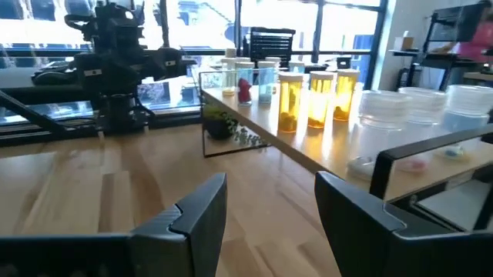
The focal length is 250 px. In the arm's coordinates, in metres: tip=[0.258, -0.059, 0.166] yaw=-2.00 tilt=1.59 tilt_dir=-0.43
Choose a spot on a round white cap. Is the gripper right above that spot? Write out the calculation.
Round white cap: pixel (264, 65)
Going straight down, the gripper lands: below the image
Offset right in the image ≈ 0.009 m
Offset up in the image ≈ 0.291 m
Image right, in the arm's axes = (cos(yaw), sin(yaw)) = (cos(-2.00), sin(-2.00)) = (-0.416, -0.909)
Image up, in the arm's axes = (-sin(yaw), cos(yaw)) = (0.909, -0.416)
Move = offset right × image right + offset up × image up = 0.009 × (-0.416, -0.909) + 0.291 × (0.909, -0.416) = (0.261, -0.129) m
Goal = tip + move = (0.258, -0.059) + (0.261, -0.129) = (0.519, -0.188) m
Length of the move = √(0.261² + (-0.129)²) = 0.291 m
Lined up (within 0.02 m)? 0.291 ≥ 0.02, so no
